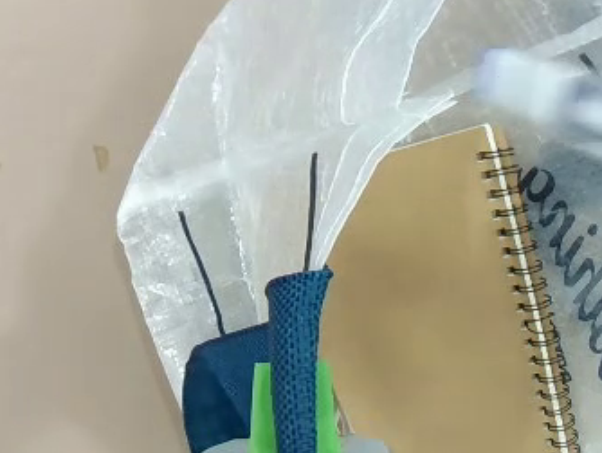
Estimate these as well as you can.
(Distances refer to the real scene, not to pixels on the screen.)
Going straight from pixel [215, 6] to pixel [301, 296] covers 0.286m.
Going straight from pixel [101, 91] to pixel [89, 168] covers 0.043m.
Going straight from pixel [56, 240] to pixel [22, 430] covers 0.099m.
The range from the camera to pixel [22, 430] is 0.303m.
